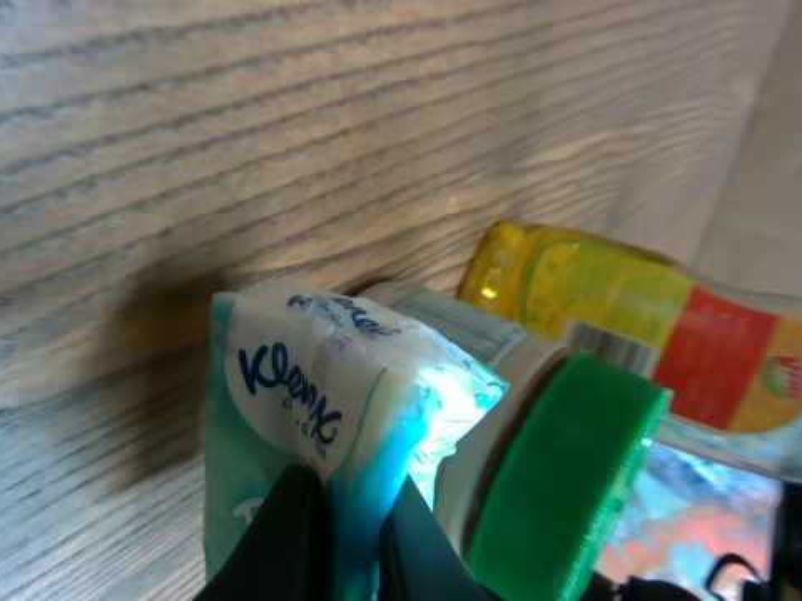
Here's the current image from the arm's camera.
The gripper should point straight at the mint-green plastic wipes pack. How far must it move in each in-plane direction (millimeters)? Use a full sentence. Lining up the fingers on the mint-green plastic wipes pack means moving them 2 mm to the right and 25 mm up.
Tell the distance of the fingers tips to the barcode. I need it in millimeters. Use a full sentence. The distance separating the barcode from the fingertips is 136 mm.
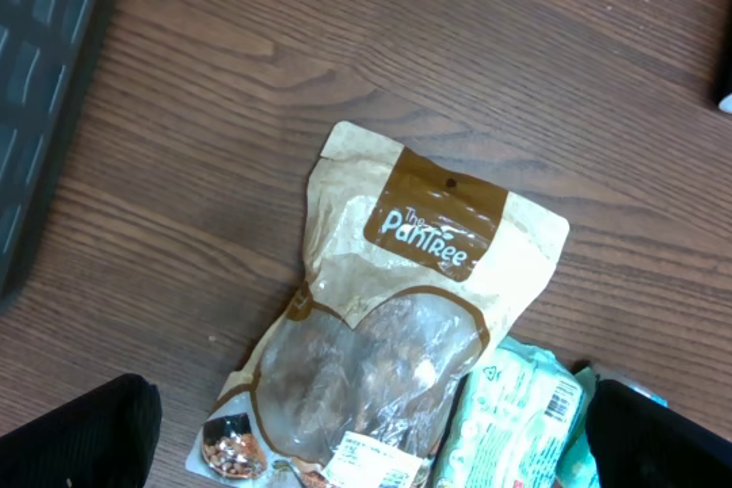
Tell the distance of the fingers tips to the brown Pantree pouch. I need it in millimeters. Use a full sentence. The distance separating the brown Pantree pouch from the fingertips is 164 mm.
